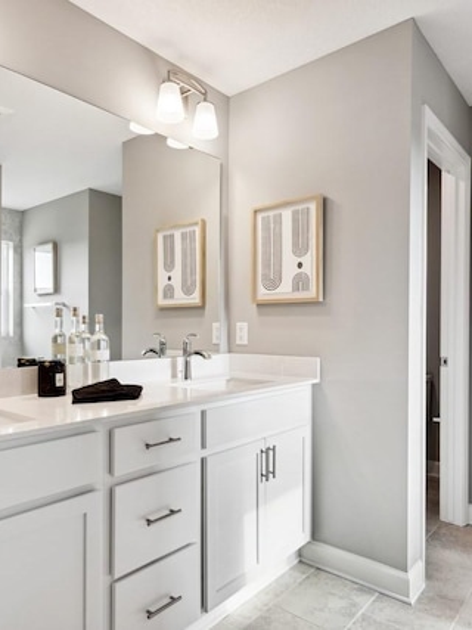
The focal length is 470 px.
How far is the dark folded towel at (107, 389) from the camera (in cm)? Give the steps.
Edge pixels: (71, 392), (142, 388)
Real size ≈ 25.0 cm
Size in pixels = √((142 − 71)² + (392 − 388)²) = 71 px
Depth = focal length × real size ÷ size in pixels = 470 × 25.0 ÷ 71 = 165.5 cm
